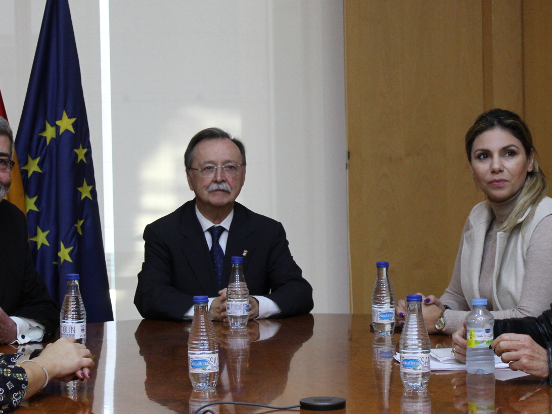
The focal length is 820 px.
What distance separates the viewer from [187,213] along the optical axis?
3498mm

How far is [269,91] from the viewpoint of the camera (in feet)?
16.4

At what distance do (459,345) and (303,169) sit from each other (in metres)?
2.94

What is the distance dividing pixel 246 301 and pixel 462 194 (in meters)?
2.58

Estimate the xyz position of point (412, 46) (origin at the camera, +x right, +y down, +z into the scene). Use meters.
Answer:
(0.83, -0.98, 5.00)

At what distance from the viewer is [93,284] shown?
155 inches

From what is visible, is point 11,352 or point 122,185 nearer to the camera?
point 11,352

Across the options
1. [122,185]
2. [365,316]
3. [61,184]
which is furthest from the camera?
[122,185]

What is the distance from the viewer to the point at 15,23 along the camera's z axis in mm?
4707

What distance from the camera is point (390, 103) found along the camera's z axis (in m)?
4.97

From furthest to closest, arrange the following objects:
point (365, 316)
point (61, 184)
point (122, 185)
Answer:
point (122, 185) → point (61, 184) → point (365, 316)

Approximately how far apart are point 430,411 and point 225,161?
1.94m

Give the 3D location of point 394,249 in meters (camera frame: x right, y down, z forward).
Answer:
(0.71, 0.26, 4.98)

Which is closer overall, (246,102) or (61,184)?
(61,184)

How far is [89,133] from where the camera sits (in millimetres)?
4306

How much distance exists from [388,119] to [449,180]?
53 centimetres

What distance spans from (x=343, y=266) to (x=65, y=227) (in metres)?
1.83

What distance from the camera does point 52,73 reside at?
410 cm

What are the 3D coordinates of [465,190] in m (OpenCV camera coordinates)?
(1.16, -0.10, 5.04)

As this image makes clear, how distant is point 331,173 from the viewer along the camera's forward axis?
5.02 m

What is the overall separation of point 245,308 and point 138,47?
2562 mm

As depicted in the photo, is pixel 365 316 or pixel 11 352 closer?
pixel 11 352

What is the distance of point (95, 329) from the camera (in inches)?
115
